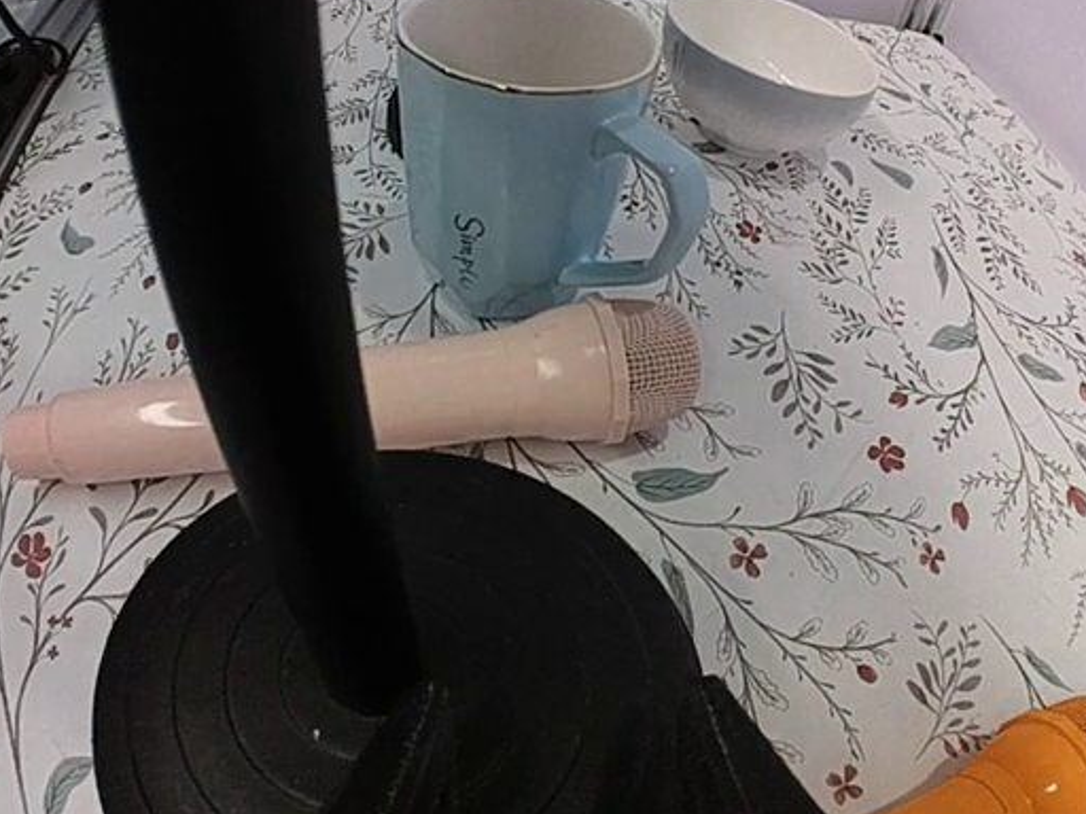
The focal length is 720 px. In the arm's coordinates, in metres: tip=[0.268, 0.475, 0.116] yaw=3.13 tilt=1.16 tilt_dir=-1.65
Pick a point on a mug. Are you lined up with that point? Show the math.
Mug: at (488, 208)
Spot straight below the gripper: (551, 726)
Gap right in the picture ~ -0.015 m
Gap up in the picture ~ 0.154 m
Picture right, in the arm's axes = (cos(yaw), sin(yaw)) = (cos(3.13), sin(3.13)) = (-1.000, 0.012)
Picture up, in the arm's axes = (-sin(yaw), cos(yaw)) = (-0.012, -1.000)
Move = gap right * picture right + gap up * picture up = -0.015 * (-1.000, 0.012) + 0.154 * (-0.012, -1.000) = (0.013, -0.154) m
Goal = tip + move = (0.268, 0.475) + (0.013, -0.154) = (0.281, 0.321) m
Length of the move = sqrt(0.013**2 + (-0.154)**2) = 0.155 m
Lined up (within 0.02 m)? 0.155 >= 0.02, so no
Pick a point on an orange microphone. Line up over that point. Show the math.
Orange microphone: at (1048, 781)
Spot straight below the gripper: (551, 726)
Gap right in the picture ~ 0.147 m
Gap up in the picture ~ -0.023 m
Picture right, in the arm's axes = (cos(yaw), sin(yaw)) = (cos(3.13), sin(3.13)) = (-1.000, 0.012)
Picture up, in the arm's axes = (-sin(yaw), cos(yaw)) = (-0.012, -1.000)
Move = gap right * picture right + gap up * picture up = 0.147 * (-1.000, 0.012) + (-0.023) * (-0.012, -1.000) = (-0.147, 0.025) m
Goal = tip + move = (0.268, 0.475) + (-0.147, 0.025) = (0.121, 0.500) m
Length of the move = sqrt((-0.147)**2 + 0.025**2) = 0.149 m
Lined up before moving (within 0.02 m)? 0.149 >= 0.02, so no
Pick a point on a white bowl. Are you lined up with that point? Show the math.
White bowl: at (766, 96)
Spot straight below the gripper: (551, 726)
Gap right in the picture ~ 0.109 m
Gap up in the picture ~ 0.272 m
Picture right, in the arm's axes = (cos(yaw), sin(yaw)) = (cos(3.13), sin(3.13)) = (-1.000, 0.012)
Picture up, in the arm's axes = (-sin(yaw), cos(yaw)) = (-0.012, -1.000)
Move = gap right * picture right + gap up * picture up = 0.109 * (-1.000, 0.012) + 0.272 * (-0.012, -1.000) = (-0.112, -0.271) m
Goal = tip + move = (0.268, 0.475) + (-0.112, -0.271) = (0.156, 0.204) m
Length of the move = sqrt((-0.112)**2 + (-0.271)**2) = 0.293 m
Lined up (within 0.02 m)? 0.293 >= 0.02, so no
